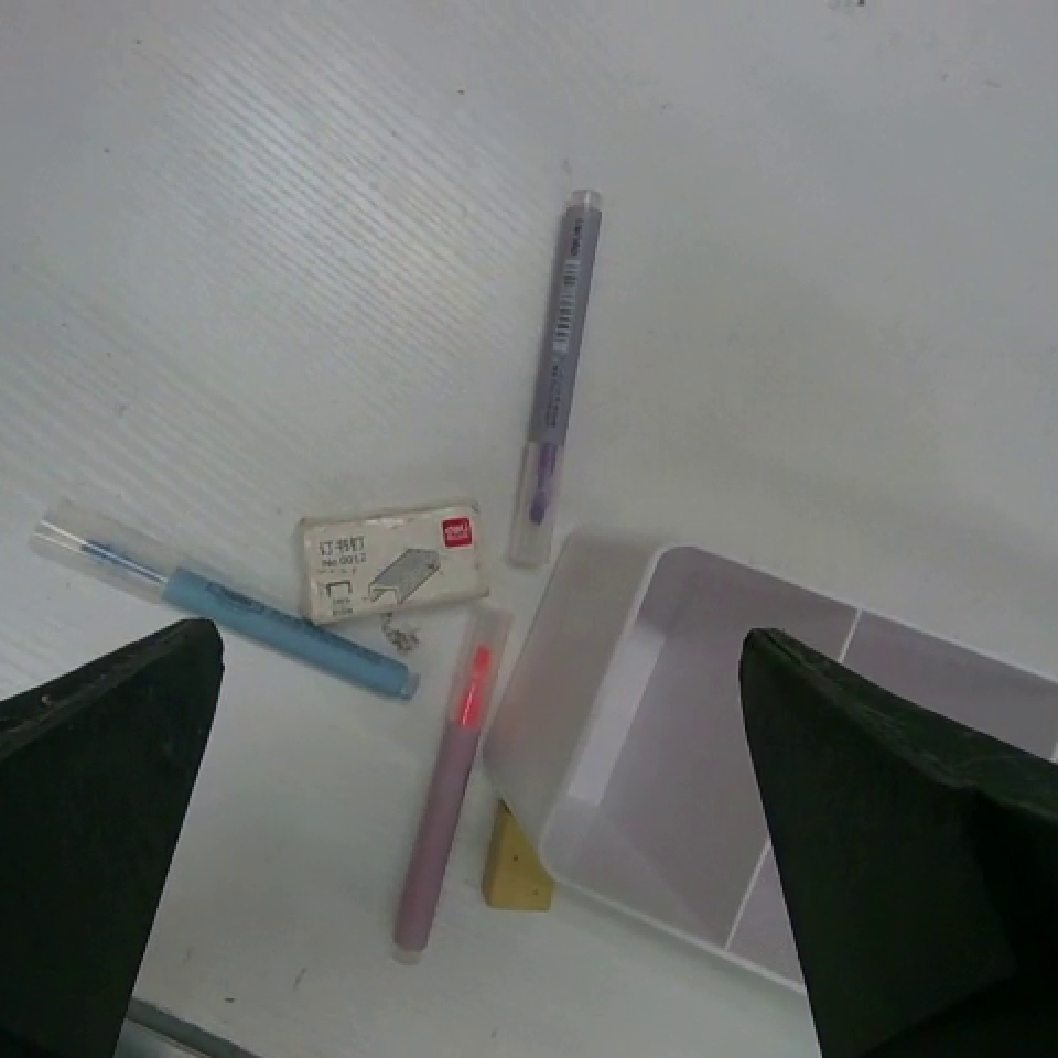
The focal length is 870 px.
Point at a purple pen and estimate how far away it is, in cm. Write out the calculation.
Pixel: (532, 530)
Opposite edges: (527, 565), (584, 191)
Apparent size = √((584 - 527)² + (565 - 191)²) = 378 px
True size ≈ 12.0 cm
Distance from the camera = focal length · true size / apparent size = 870 · 12.0 / 378 = 27.6 cm
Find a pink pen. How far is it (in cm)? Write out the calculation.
Pixel: (479, 662)
Opposite edges: (407, 959), (491, 610)
Apparent size = √((491 - 407)² + (959 - 610)²) = 359 px
True size ≈ 11.9 cm
Distance from the camera = focal length · true size / apparent size = 870 · 11.9 / 359 = 28.8 cm
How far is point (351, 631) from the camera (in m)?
0.270
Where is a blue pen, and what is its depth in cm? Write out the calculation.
Pixel: (71, 534)
Opposite edges: (41, 521), (414, 686)
Apparent size = √((414 - 41)² + (686 - 521)²) = 408 px
True size ≈ 11.8 cm
Distance from the camera = focal length · true size / apparent size = 870 · 11.8 / 408 = 25.2 cm
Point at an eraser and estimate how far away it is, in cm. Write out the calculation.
Pixel: (386, 560)
Opposite edges: (307, 572), (480, 551)
Apparent size = √((480 - 307)² + (572 - 551)²) = 174 px
True size ≈ 5.1 cm
Distance from the camera = focal length · true size / apparent size = 870 · 5.1 / 174 = 25.5 cm
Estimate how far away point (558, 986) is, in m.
0.299
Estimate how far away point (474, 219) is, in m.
0.268
